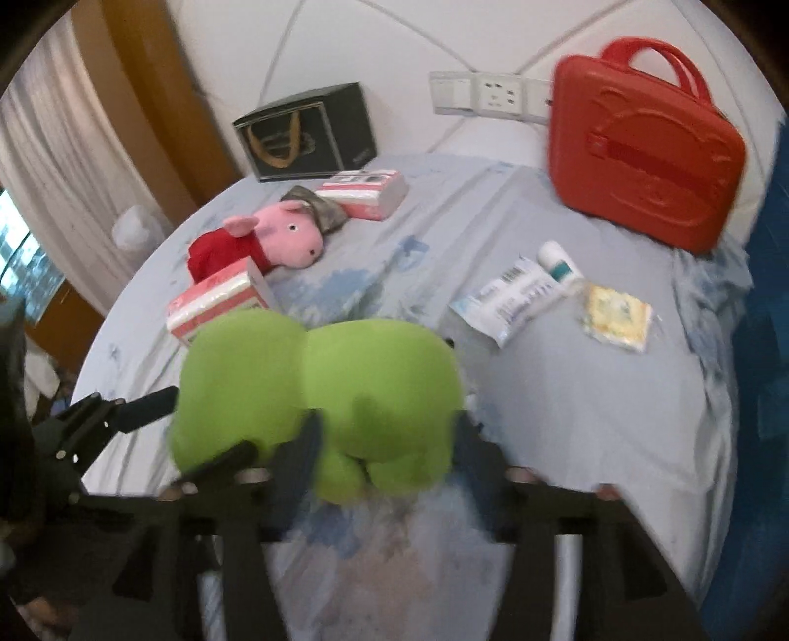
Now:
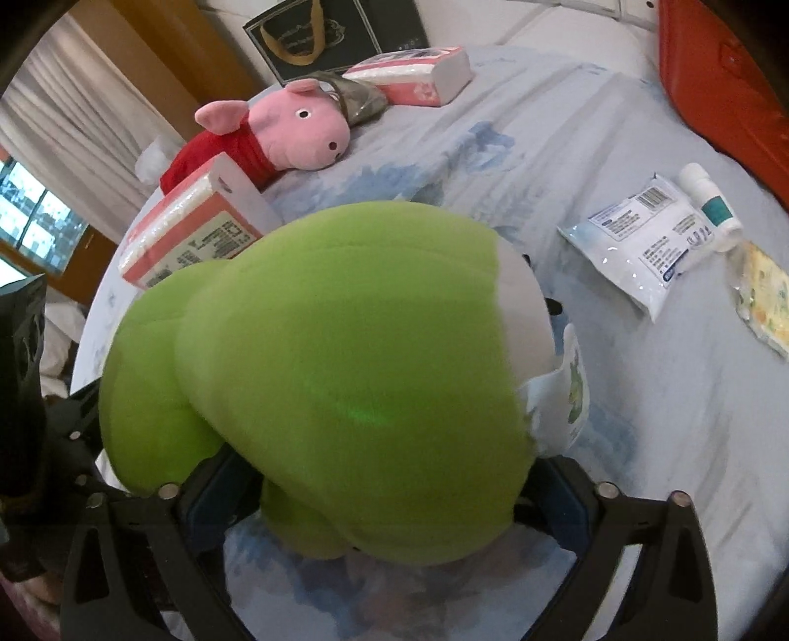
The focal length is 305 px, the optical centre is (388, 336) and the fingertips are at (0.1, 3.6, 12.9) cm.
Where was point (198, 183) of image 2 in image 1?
[238, 277]
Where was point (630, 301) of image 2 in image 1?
[490, 338]
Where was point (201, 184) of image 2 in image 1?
[241, 279]
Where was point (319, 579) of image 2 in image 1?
[323, 522]
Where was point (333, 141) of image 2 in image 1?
[312, 249]
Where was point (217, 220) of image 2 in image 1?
[248, 302]
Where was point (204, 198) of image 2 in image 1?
[243, 288]
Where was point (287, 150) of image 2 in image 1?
[281, 254]
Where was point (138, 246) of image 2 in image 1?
[186, 313]
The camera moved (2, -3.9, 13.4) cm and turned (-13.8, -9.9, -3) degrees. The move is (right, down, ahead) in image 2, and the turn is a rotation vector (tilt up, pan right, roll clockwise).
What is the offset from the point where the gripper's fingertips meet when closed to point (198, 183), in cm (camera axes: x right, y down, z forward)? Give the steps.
Same point in image 1: (238, 277)
Lens distortion: too large to triangulate
Estimated depth ≈ 15.0 cm
Right of the camera ≈ -12.2 cm
Down from the camera ≈ -9.9 cm
Offset = (right, down, depth) - fingertips = (-12.2, -9.9, 15.0) - (0.1, 3.6, 12.9) = (-12.3, -13.5, 2.1) cm
Between the fingers? no
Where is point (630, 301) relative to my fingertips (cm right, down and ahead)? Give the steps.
Same point in image 1: (490, 338)
Lens distortion: too large to triangulate
Estimated depth ≈ 12.4 cm
Right of the camera ≈ 13.0 cm
Down from the camera ≈ -1.9 cm
Offset = (right, down, depth) - fingertips = (13.0, -1.9, 12.4) - (0.1, 3.6, 12.9) = (12.9, -5.5, -0.5) cm
Between the fingers? no
